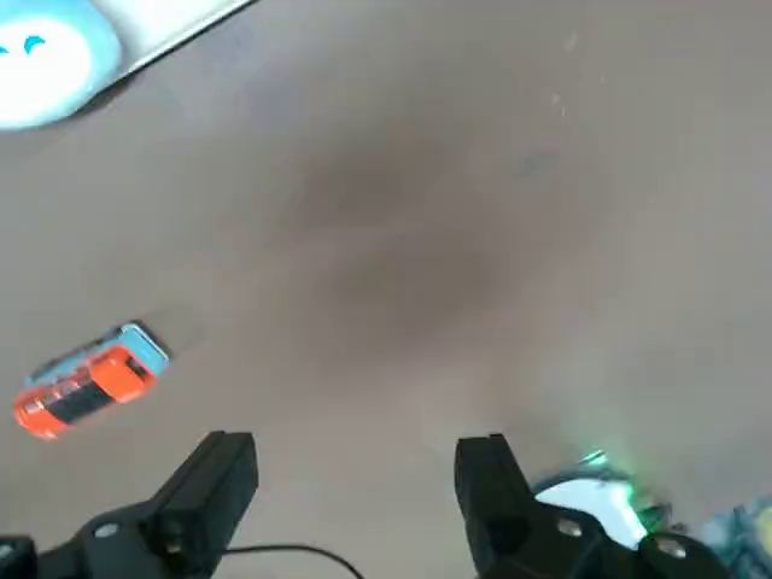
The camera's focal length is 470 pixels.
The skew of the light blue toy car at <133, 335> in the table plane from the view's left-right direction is 6°.
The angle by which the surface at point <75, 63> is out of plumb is 61°.
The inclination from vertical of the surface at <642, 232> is 90°.
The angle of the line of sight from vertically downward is 30°.
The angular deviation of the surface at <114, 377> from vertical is 76°.
